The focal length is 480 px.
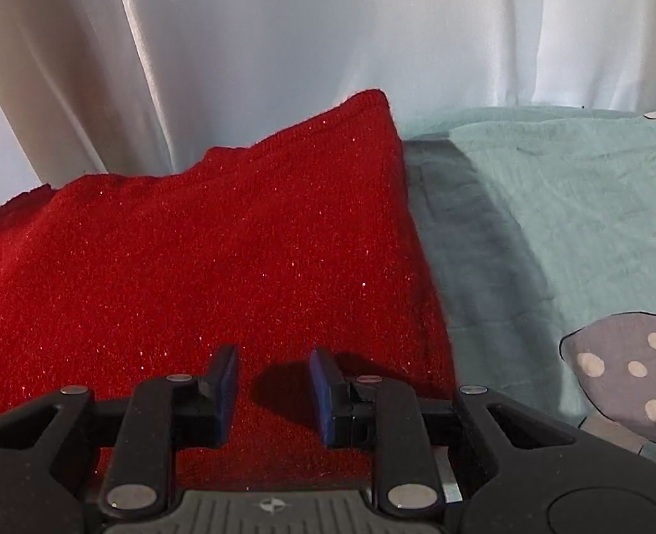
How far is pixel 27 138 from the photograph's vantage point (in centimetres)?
39.7

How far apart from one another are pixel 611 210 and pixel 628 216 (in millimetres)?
13

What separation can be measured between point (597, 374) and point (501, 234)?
10.7 cm

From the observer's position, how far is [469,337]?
229 mm

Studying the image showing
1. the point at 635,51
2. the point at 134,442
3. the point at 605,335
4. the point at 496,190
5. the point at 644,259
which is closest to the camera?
the point at 134,442

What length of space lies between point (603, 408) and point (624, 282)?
0.270ft

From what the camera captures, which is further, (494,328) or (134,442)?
(494,328)

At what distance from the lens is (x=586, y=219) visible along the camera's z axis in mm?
270

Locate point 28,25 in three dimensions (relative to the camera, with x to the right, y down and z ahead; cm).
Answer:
(-25.7, -21.2, 31.8)

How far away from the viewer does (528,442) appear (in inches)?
3.01

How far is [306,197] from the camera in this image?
256mm

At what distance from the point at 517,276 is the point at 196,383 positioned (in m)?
0.204

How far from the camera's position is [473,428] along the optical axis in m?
0.078

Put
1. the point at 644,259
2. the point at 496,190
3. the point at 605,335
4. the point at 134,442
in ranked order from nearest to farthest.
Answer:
the point at 134,442 → the point at 605,335 → the point at 644,259 → the point at 496,190

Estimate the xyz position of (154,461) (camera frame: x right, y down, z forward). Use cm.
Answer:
(-2.5, 2.9, 6.4)

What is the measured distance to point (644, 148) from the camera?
0.962 feet

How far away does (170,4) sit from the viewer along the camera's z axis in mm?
327

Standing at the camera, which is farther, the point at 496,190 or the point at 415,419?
the point at 496,190

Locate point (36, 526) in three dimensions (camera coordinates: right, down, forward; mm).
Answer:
(-35, 33, 45)

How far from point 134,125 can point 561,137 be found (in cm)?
37.8

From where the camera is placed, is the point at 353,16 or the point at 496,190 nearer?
the point at 496,190

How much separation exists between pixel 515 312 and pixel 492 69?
25.9 centimetres

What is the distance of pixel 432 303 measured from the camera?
0.658 feet
